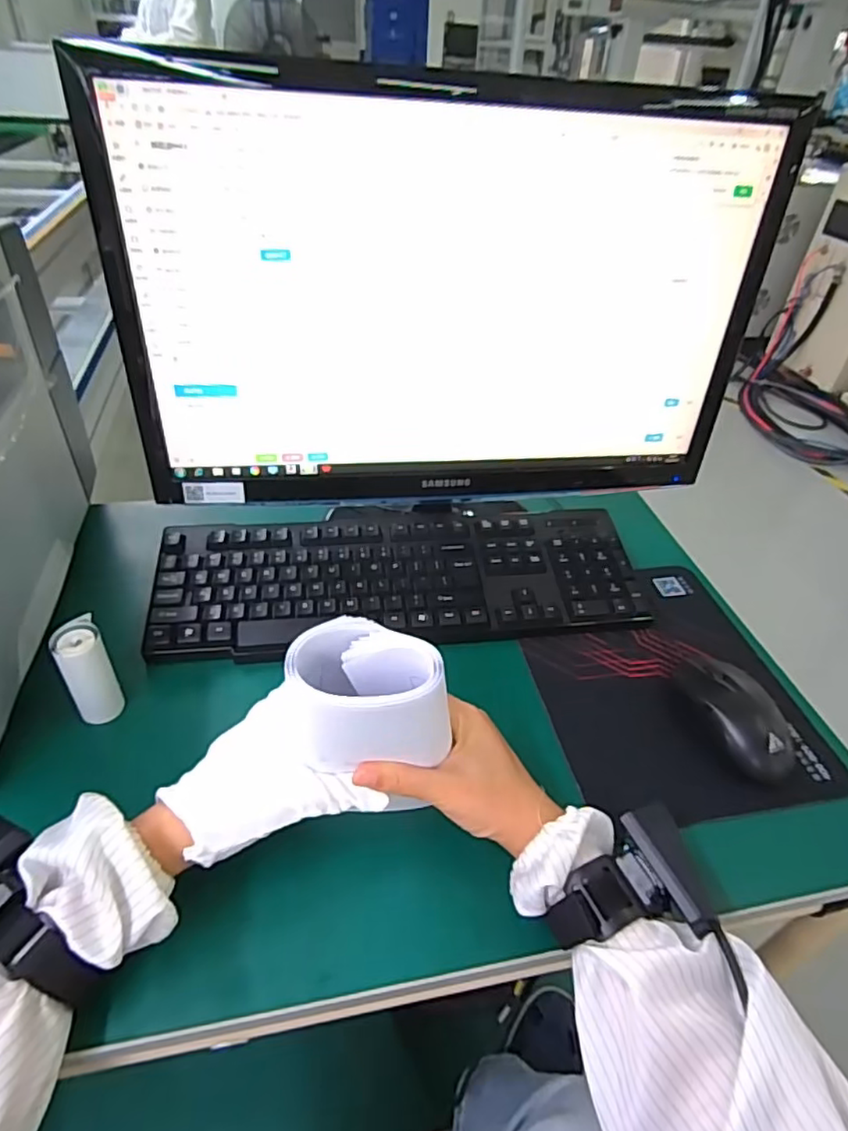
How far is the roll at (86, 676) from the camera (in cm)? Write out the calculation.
Edges: (66, 622), (110, 722)
Real span ≈ 8.3 cm
Span in the image = sqrt((110 - 66)^2 + (722 - 622)^2) = 109 px
Focal length ≈ 610 px
Distance from the camera = focal length * real span / span in the image = 610 * 8.3 / 109 = 46.4 cm
